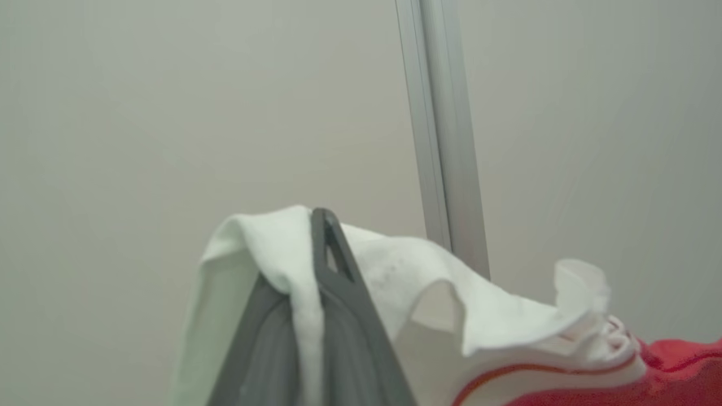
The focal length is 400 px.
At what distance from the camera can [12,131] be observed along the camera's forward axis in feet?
0.998

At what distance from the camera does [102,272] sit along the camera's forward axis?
32.5 cm

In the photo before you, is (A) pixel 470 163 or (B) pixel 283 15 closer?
(B) pixel 283 15

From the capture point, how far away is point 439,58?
447 millimetres

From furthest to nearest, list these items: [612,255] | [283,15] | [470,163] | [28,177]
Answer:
[612,255], [470,163], [283,15], [28,177]

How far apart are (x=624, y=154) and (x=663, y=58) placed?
0.468 ft

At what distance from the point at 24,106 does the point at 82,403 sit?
26.7 centimetres

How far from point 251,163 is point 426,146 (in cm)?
18.4

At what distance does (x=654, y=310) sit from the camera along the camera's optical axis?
1.706ft

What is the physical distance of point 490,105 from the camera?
0.454 meters

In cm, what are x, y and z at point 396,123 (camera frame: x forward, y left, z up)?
(41.9, -3.6, 8.3)

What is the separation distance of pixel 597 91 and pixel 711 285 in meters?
0.303

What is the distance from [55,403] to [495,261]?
17.54 inches

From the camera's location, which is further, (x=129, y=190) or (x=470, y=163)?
(x=470, y=163)

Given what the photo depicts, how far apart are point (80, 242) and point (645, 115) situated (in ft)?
2.110

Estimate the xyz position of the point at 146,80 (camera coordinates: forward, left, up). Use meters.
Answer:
(0.342, 0.196, 0.112)

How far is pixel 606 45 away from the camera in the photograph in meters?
0.500

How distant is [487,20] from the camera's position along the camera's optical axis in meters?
0.452

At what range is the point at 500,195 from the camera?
1.481ft

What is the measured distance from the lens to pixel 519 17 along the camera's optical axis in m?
0.463

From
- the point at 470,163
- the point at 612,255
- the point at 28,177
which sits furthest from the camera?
the point at 612,255

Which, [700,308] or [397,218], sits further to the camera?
[700,308]

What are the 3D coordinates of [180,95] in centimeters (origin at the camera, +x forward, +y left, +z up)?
(35.1, 16.8, 10.0)
